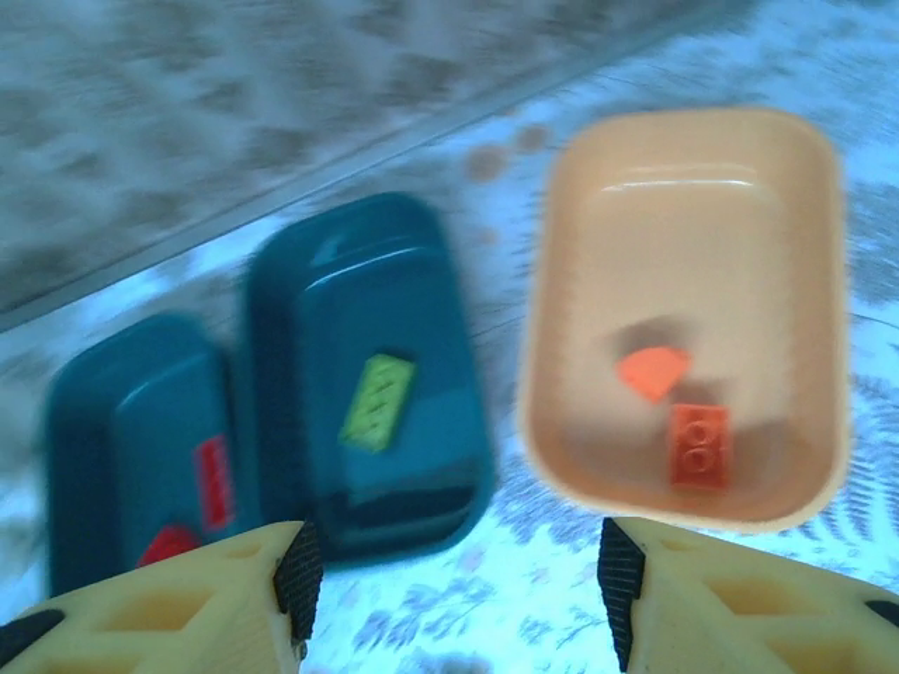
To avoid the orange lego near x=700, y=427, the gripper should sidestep left.
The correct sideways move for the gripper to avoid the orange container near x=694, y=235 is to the left.
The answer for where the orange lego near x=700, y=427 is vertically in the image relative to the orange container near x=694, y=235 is down.
